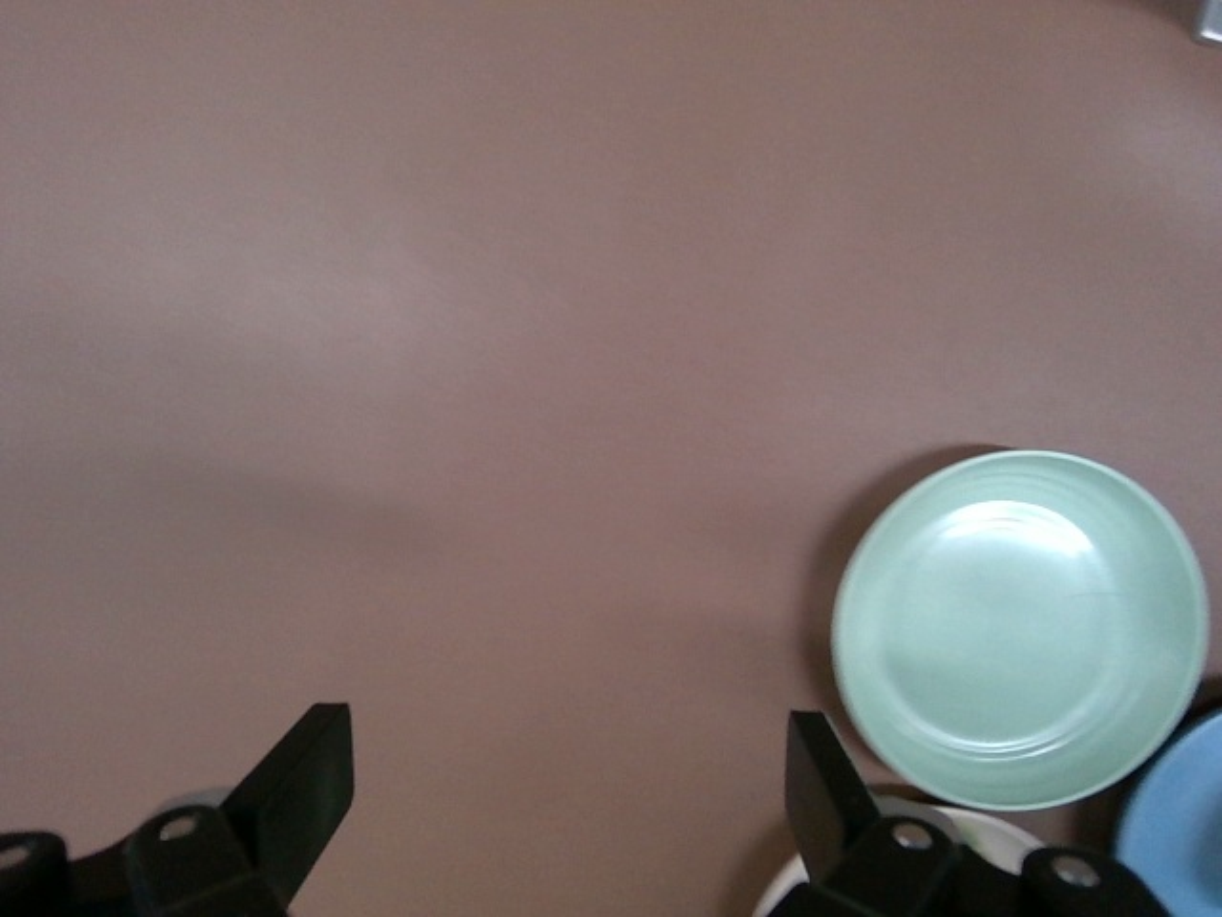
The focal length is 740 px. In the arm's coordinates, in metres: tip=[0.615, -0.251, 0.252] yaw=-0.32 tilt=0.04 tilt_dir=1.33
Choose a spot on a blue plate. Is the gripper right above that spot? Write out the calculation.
Blue plate: at (1169, 841)
Going straight down, the gripper lands at: (601, 555)
Offset right in the picture ≈ 0.317 m
Offset up in the picture ≈ -0.165 m
Picture right, in the arm's axes = (cos(yaw), sin(yaw)) = (cos(-0.32), sin(-0.32)) = (0.949, -0.315)
Picture up, in the arm's axes = (-sin(yaw), cos(yaw)) = (0.315, 0.949)
Move = offset right × picture right + offset up × picture up = 0.317 × (0.949, -0.315) + (-0.165) × (0.315, 0.949) = (0.249, -0.256) m
Goal = tip + move = (0.615, -0.251) + (0.249, -0.256) = (0.864, -0.507) m
Length of the move = √(0.249² + (-0.256)²) = 0.357 m
Lined up (within 0.02 m)? 0.357 ≥ 0.02, so no
